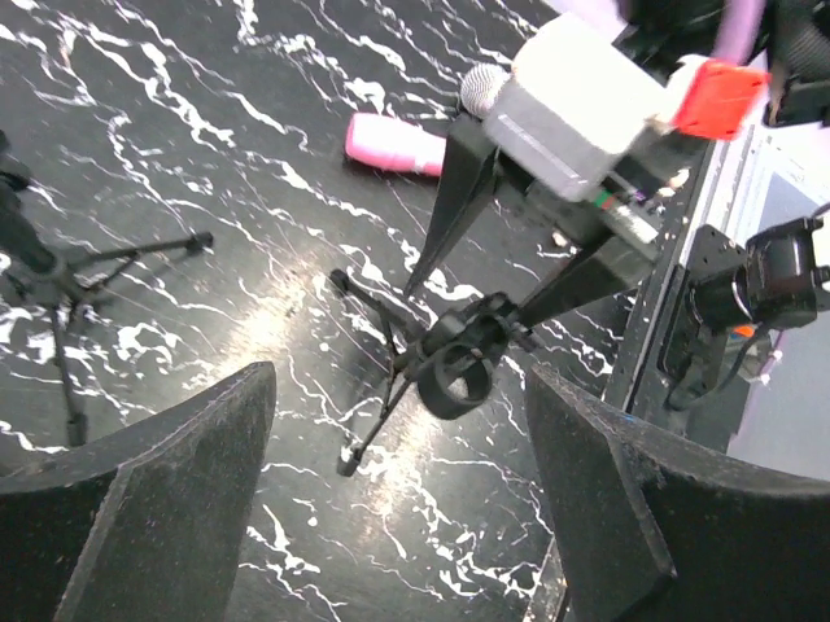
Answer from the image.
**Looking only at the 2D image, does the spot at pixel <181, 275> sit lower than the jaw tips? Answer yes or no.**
No.

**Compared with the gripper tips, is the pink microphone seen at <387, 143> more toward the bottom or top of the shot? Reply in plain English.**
The pink microphone seen at <387, 143> is nearer the top of the shot than the gripper tips.

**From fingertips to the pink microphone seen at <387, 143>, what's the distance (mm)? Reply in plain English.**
It measures 345 mm.

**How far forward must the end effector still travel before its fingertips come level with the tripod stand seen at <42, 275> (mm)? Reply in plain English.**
Approximately 126 mm.

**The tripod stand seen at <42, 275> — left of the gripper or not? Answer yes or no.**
Yes.

